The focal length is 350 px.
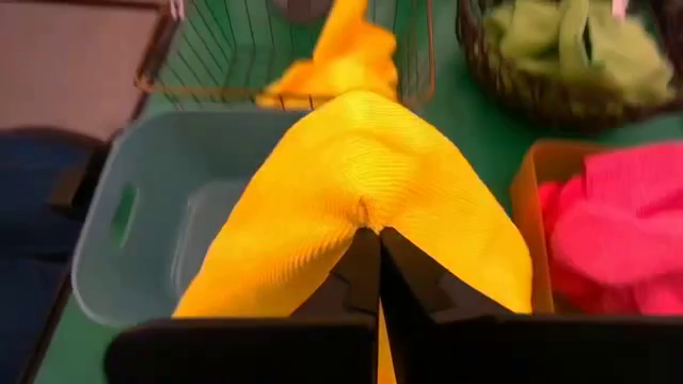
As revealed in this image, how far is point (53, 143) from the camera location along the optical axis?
546 mm

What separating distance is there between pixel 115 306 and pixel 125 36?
1.795 m

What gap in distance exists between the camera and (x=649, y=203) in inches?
12.60

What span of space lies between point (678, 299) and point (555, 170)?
16.3cm

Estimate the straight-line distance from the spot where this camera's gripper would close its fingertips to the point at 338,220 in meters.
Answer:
0.018

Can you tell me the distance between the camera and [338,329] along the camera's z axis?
0.113 feet

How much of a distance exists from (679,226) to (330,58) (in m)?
0.369

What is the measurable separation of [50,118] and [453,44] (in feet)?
5.436

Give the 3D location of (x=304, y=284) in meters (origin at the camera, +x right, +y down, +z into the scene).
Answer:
(-0.012, 0.032, 0.119)

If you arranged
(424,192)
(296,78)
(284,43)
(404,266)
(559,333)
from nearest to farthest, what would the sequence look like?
1. (559,333)
2. (404,266)
3. (424,192)
4. (296,78)
5. (284,43)

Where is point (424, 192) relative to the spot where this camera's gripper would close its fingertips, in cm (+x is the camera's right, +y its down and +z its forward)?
(2.2, -1.9, 2.6)

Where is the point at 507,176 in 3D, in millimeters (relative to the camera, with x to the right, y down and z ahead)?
(205, -20, 420)

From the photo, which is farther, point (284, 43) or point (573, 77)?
point (284, 43)

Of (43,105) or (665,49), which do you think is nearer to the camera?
(665,49)

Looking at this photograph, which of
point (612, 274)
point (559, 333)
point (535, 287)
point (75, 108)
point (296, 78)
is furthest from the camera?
point (75, 108)

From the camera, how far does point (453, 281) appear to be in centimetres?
7.0

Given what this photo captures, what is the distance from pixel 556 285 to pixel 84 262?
0.411 m

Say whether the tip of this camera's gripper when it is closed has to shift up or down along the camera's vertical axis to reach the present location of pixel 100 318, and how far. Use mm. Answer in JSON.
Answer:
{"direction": "down", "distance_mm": 70}

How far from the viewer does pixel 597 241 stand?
0.295m

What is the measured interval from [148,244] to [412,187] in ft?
0.983

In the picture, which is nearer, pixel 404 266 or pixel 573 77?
pixel 404 266

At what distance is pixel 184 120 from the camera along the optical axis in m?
0.324

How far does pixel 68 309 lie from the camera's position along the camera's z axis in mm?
357

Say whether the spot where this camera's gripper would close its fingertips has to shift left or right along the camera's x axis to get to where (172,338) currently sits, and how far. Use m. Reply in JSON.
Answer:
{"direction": "left", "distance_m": 0.027}

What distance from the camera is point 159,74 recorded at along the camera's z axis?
18.94 inches

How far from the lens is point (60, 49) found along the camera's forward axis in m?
1.591

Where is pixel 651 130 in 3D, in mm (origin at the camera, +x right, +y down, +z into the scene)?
(404, -80, 443)
